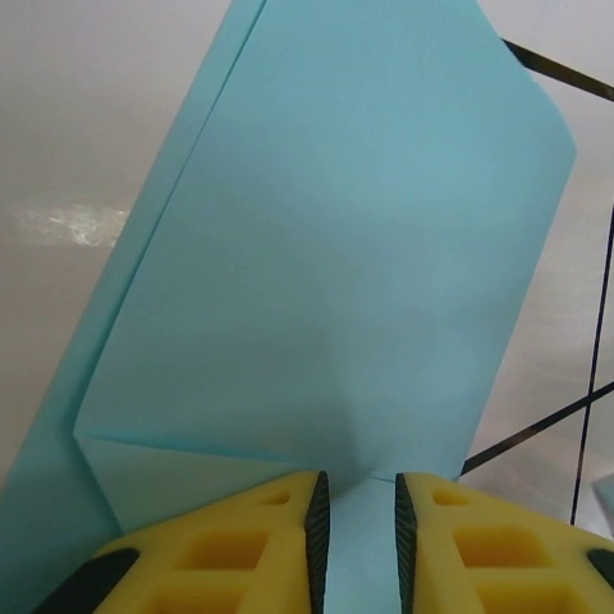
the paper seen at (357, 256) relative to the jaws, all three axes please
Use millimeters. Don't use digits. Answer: left: one millimetre, up: forty millimetres, forward: nineteen millimetres
